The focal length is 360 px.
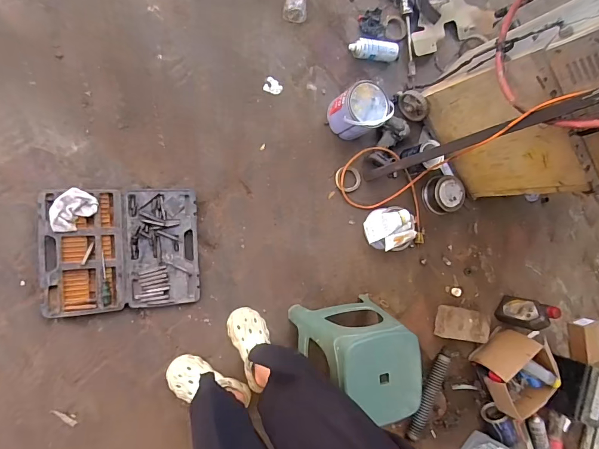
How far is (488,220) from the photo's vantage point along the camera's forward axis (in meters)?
1.522

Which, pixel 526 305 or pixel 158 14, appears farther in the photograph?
pixel 526 305

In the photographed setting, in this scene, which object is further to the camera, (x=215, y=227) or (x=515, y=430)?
(x=515, y=430)

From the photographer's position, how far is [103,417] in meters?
1.062

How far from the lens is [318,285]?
1.284 m

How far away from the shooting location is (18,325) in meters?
0.986

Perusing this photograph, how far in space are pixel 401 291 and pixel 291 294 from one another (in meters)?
0.448

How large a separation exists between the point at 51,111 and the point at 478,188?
1.449 meters

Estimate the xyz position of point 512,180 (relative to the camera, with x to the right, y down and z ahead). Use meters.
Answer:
(0.760, -0.157, 1.274)

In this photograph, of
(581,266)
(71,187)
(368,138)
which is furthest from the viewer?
(581,266)

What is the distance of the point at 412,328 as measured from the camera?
140.5 cm

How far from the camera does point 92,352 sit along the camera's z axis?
1041 mm

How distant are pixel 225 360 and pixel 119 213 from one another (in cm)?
55.1

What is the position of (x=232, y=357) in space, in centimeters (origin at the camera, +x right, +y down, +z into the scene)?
(-21.1, 42.4, 116.1)

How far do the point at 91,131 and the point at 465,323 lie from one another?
147.3 cm

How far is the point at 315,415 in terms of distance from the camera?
2.075 feet

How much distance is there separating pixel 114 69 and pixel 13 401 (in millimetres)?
938

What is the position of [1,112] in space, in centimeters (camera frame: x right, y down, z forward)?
(-79.3, -29.8, 99.6)

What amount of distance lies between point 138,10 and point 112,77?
0.219 m

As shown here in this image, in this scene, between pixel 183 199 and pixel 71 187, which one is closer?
pixel 71 187

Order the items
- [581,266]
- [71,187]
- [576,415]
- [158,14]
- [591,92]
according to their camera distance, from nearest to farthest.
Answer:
[591,92]
[71,187]
[158,14]
[576,415]
[581,266]

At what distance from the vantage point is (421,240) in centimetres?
142.5

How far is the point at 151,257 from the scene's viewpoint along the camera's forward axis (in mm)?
1078
